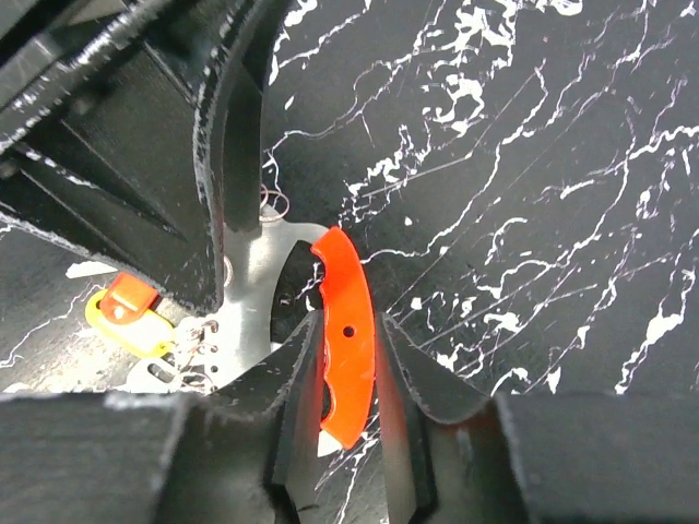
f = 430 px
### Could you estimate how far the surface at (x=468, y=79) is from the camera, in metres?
0.281 metres

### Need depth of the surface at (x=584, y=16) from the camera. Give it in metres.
0.305 metres

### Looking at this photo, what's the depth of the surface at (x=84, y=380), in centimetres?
21.4 centimetres

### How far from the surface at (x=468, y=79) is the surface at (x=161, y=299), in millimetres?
234 millimetres

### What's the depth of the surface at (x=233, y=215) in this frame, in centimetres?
20.0 centimetres

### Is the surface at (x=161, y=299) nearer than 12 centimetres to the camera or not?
no

